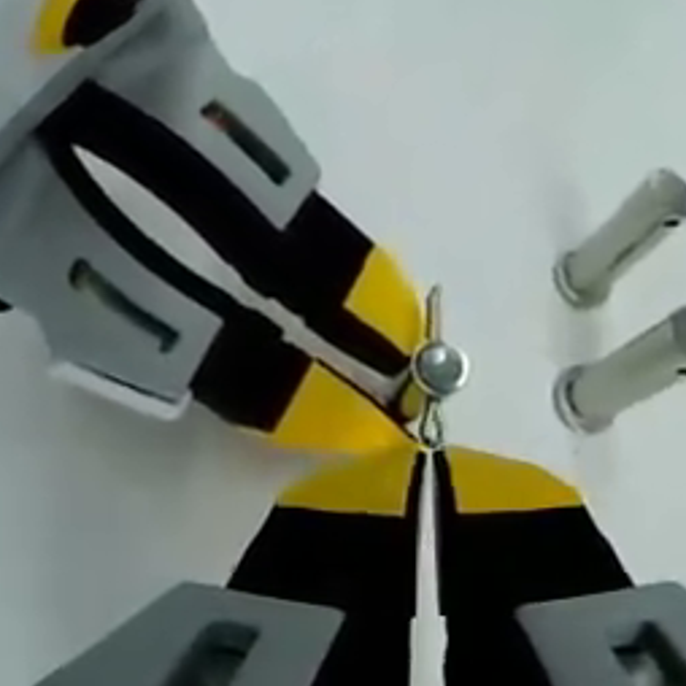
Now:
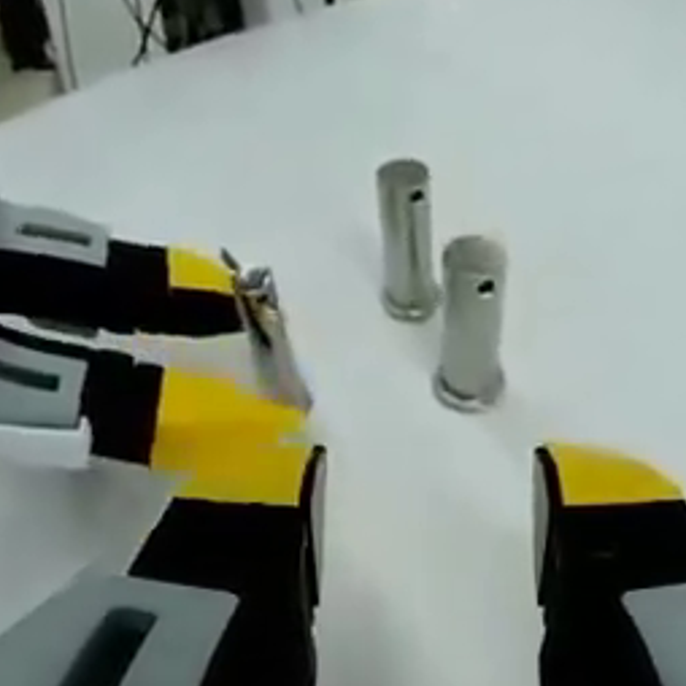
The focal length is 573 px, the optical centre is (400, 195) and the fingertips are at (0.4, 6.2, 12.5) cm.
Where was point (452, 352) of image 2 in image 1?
[600, 379]
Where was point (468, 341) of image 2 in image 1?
[623, 386]
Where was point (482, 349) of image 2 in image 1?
[626, 397]
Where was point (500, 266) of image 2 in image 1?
out of view
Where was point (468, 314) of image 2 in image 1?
[648, 373]
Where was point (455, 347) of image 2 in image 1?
[607, 379]
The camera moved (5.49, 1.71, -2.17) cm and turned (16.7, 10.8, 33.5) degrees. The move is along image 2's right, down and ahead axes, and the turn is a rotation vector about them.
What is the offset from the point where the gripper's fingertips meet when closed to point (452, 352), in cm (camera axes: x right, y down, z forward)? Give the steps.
Match in image 1: (600, 379)
Lens distortion: too large to triangulate
Depth by eye ≈ 18.5 cm
Right of the camera = (x − centre x) × depth ÷ focal length = (452 − 400) × 18.5 ÷ 573 = 1.7 cm
Down from the camera = (y − centre y) × depth ÷ focal length = (352 − 195) × 18.5 ÷ 573 = 5.1 cm
From the fingertips = (right, down, depth) − fingertips = (1.7, 5.1, 18.5) − (0.4, 6.2, 12.5) = (1.3, -1.1, 6.0) cm
Between the fingers? no
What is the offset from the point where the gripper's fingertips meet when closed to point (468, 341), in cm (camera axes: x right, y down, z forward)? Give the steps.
Match in image 1: (623, 386)
Lens distortion: too large to triangulate
Depth by eye ≈ 17.7 cm
Right of the camera ≈ 2.2 cm
Down from the camera ≈ 4.7 cm
From the fingertips = (right, down, depth) − fingertips = (2.2, 4.7, 17.7) − (0.4, 6.2, 12.5) = (1.8, -1.5, 5.2) cm
Between the fingers? no
